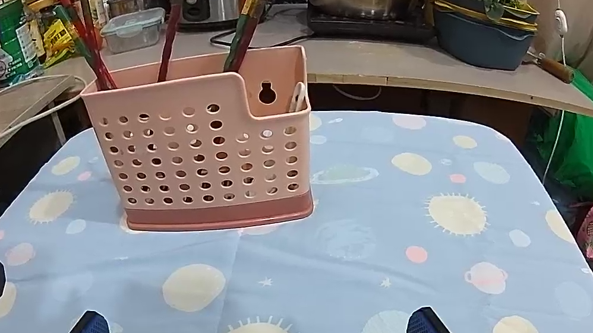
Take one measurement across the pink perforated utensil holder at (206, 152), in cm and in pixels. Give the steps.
Physical span: about 15.9 cm
Edges: (191, 57), (210, 229)
Apparent span = sqrt((210 - 191)^2 + (229 - 57)^2) = 173 px
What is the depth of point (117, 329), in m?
0.265
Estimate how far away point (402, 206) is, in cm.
33.9
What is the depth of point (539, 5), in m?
0.687
